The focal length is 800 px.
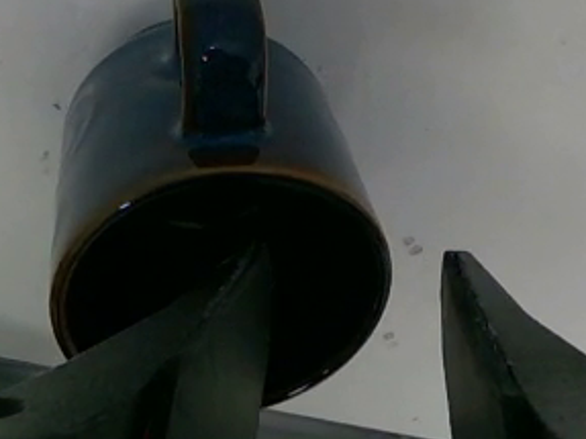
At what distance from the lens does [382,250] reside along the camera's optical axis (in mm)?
151

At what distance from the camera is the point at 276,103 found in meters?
0.154

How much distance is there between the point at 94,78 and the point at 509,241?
0.152 m

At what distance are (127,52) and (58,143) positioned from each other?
1.90 inches

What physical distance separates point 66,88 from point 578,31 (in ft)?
0.468

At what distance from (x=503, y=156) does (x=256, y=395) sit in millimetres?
141

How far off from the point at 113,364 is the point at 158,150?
0.183 ft

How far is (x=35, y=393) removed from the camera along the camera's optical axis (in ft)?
0.277

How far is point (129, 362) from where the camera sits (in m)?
0.092

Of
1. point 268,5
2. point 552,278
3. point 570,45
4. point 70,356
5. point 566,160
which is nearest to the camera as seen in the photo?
point 70,356

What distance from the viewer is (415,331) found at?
28.6 cm

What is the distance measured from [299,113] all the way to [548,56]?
104 mm

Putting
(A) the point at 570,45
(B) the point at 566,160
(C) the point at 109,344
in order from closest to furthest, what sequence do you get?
(C) the point at 109,344 → (A) the point at 570,45 → (B) the point at 566,160

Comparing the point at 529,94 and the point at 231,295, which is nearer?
the point at 231,295

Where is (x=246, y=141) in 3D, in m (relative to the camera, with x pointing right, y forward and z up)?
(-0.008, 0.139, 0.014)

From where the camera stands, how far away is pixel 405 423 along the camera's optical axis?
317 millimetres

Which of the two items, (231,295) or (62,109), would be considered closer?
(231,295)

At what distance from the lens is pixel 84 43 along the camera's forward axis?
0.200m

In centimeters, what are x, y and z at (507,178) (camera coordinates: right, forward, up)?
(6.9, 25.2, 1.3)

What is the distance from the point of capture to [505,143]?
0.243m

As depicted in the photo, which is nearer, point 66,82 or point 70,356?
point 70,356

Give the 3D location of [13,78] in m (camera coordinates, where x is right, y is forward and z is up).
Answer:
(-0.068, 0.202, 0.035)

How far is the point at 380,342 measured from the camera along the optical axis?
0.286 m
